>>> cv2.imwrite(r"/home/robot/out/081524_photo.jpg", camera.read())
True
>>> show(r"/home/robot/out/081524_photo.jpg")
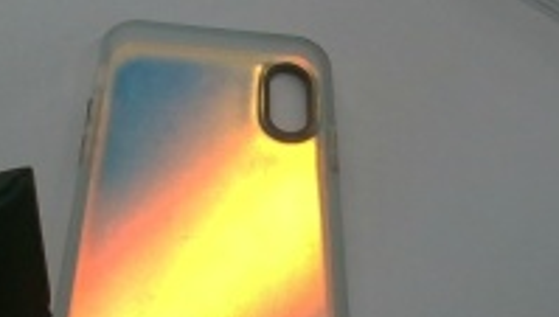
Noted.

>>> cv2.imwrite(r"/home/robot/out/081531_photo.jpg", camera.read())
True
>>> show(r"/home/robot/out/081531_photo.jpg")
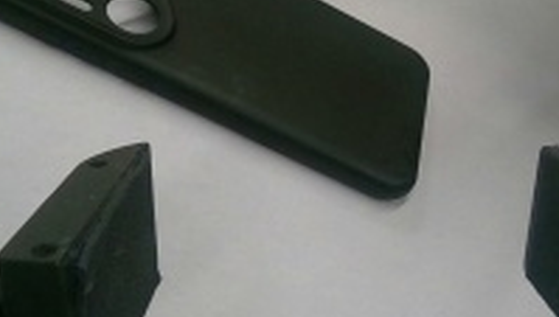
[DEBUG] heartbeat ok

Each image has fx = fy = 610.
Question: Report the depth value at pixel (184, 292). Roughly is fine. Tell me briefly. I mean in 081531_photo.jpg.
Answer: Roughly 173mm.

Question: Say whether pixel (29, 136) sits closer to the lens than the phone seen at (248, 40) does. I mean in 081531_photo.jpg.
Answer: Yes

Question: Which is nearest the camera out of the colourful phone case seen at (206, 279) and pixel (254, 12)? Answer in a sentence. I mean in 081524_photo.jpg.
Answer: The colourful phone case seen at (206, 279) sits closer.

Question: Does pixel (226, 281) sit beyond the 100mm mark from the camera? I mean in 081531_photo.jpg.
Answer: Yes

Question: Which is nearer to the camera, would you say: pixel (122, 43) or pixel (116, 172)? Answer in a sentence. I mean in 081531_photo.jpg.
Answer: Pretty sure it's pixel (116, 172).

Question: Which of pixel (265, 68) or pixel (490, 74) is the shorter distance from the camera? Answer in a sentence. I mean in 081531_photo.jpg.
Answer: Pixel (265, 68) is closer to the camera.

